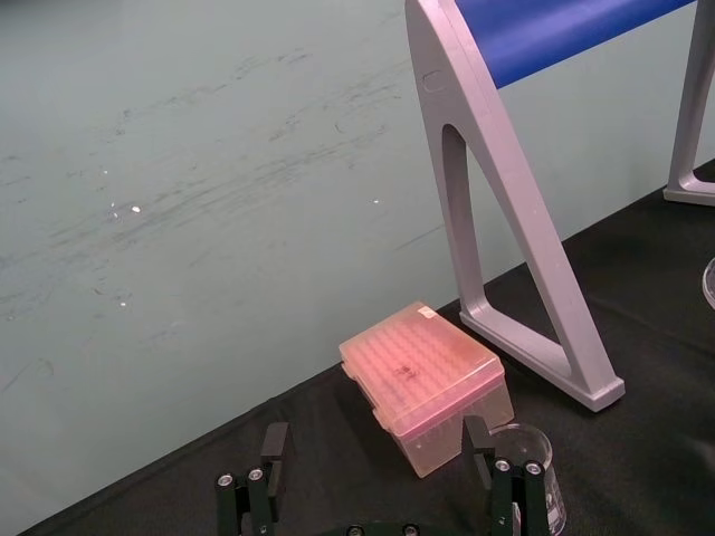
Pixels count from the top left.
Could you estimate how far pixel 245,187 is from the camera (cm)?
64.1 cm.
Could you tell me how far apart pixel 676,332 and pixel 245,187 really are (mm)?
538 mm.
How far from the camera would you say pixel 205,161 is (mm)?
616 mm.
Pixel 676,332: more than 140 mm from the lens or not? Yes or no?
Yes.
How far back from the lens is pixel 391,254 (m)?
0.738 m.
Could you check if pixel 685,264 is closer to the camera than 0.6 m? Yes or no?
Yes.
